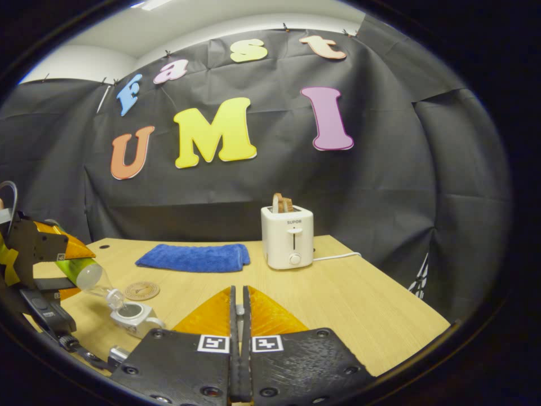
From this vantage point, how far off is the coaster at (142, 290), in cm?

29.2 cm.

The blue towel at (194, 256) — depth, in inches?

19.7 in.

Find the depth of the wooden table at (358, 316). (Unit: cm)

23.1 cm.

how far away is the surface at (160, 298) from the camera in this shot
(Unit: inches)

11.2 in.

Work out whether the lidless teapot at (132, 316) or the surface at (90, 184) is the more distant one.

The surface at (90, 184).

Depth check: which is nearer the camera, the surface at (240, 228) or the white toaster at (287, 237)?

The white toaster at (287, 237).

